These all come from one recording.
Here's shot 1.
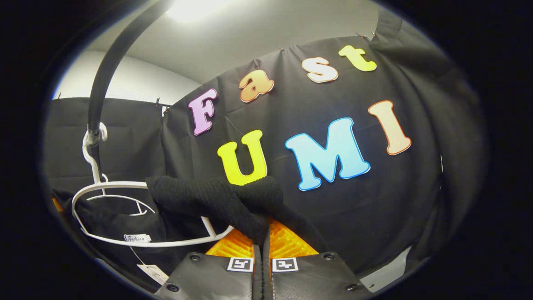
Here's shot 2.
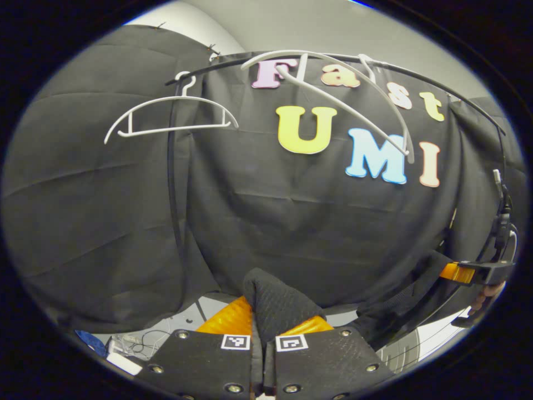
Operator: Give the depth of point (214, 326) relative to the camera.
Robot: 67 millimetres
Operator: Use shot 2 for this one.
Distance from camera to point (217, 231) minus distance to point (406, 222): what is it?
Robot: 288 millimetres
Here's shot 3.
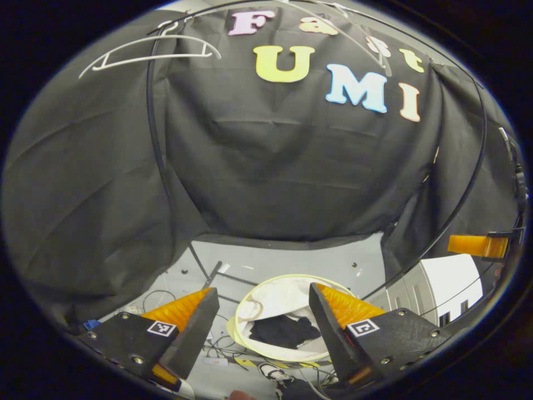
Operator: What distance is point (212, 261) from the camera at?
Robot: 1103 millimetres
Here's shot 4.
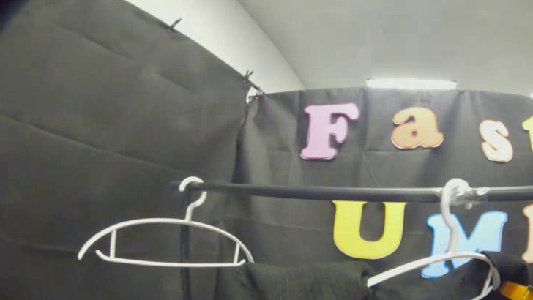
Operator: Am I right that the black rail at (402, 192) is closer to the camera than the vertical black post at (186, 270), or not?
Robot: yep
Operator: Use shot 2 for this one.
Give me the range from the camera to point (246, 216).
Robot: 849 millimetres
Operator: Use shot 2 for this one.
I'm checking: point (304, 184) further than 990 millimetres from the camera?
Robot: nope
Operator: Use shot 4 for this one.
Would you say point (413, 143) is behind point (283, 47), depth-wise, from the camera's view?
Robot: nope
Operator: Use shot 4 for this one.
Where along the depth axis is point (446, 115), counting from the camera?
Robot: 820 millimetres
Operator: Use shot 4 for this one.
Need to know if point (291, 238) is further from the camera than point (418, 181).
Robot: yep
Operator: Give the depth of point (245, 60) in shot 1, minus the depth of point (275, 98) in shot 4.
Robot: 770 millimetres
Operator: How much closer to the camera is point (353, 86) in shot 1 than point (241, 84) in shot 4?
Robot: 787 millimetres
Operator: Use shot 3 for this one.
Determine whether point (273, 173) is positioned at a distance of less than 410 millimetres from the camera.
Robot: nope
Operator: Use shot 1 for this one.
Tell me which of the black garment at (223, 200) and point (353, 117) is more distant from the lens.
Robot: point (353, 117)
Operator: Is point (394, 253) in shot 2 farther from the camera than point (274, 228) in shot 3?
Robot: nope
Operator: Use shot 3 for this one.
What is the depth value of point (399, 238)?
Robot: 880 millimetres
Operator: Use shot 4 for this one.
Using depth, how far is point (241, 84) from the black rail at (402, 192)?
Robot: 1309 millimetres
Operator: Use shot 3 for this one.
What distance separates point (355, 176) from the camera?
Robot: 787 millimetres
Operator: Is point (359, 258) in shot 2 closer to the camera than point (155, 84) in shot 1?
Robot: yep
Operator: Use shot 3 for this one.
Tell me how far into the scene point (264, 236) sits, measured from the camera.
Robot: 1206 millimetres
